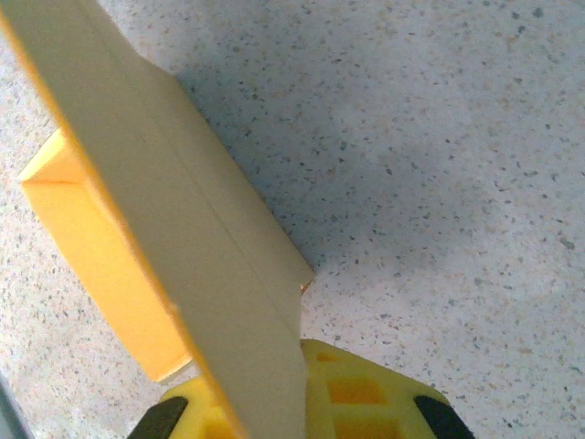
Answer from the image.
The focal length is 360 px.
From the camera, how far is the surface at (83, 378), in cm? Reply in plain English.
Looking through the camera, the surface at (83, 378) is about 27.9 cm away.
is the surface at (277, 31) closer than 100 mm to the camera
no
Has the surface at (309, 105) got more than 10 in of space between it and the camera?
no
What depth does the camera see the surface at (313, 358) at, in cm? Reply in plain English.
Along the camera's viewing axis, the surface at (313, 358) is 7.9 cm out.
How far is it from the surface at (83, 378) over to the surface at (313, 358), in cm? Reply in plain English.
The surface at (83, 378) and the surface at (313, 358) are 27.8 cm apart.
